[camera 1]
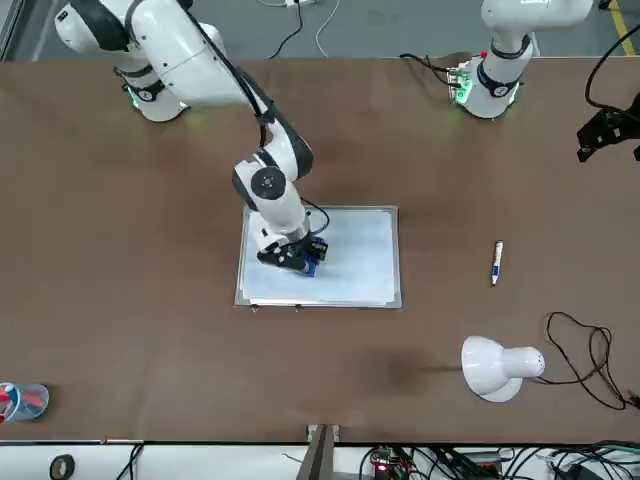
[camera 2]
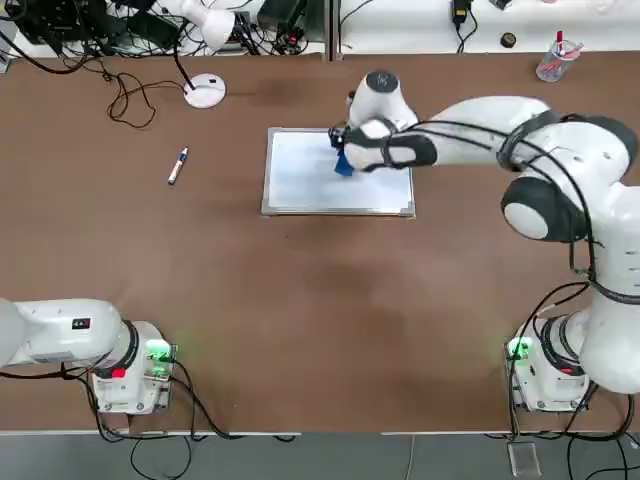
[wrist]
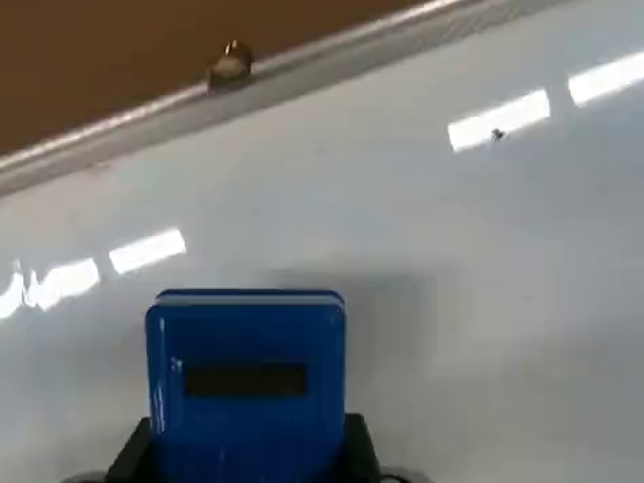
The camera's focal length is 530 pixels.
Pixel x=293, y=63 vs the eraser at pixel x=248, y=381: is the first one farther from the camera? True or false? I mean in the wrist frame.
True.
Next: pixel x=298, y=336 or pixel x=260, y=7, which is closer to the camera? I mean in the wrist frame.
Pixel x=298, y=336.
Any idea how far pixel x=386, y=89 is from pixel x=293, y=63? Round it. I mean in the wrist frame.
3 centimeters.
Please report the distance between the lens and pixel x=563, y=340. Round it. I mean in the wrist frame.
18 centimeters.
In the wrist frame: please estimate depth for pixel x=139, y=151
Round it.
19 centimeters.
